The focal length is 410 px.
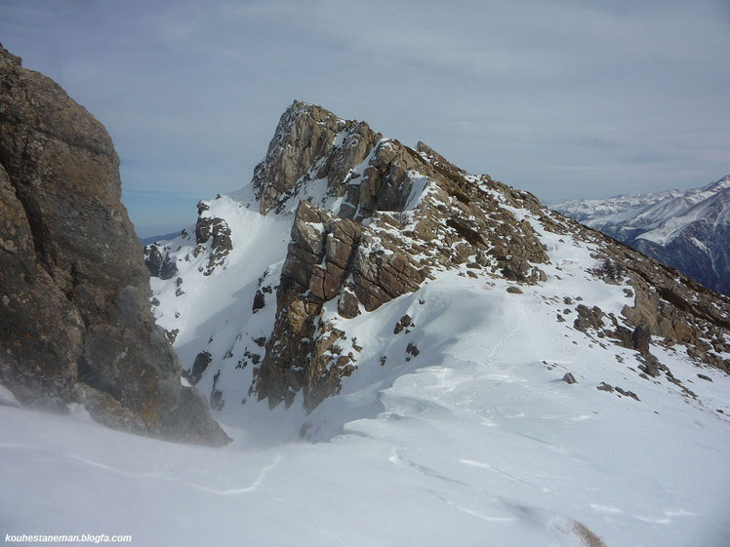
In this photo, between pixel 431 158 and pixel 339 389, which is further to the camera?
pixel 431 158

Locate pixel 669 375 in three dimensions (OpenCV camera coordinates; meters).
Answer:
(19.10, 6.42, 25.80)

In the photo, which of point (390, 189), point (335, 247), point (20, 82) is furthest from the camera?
point (390, 189)

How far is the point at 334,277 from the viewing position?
35531mm

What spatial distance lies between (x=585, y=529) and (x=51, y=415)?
46.6ft

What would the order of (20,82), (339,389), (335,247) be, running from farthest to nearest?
(335,247)
(339,389)
(20,82)

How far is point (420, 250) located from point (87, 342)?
26617 millimetres

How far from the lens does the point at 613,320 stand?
32.3 m

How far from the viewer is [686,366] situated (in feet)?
95.3

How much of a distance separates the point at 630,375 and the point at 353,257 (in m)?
21.4

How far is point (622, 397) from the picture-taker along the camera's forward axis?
19.7m

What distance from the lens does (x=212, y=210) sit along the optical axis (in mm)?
69000

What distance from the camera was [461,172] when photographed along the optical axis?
199 ft

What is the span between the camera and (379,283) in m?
33.9

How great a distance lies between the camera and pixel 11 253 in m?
13.3

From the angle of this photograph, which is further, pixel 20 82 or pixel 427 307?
pixel 427 307

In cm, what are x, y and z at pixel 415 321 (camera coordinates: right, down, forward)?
(372, 354, 3050)

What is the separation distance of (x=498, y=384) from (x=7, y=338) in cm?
1894

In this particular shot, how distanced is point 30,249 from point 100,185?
134 inches

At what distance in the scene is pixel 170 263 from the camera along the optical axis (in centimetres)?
6341

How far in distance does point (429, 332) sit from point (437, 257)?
33.4 feet

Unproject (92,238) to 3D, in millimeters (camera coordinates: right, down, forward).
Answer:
(-10352, -1333, 15633)

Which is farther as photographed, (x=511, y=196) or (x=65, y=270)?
(x=511, y=196)
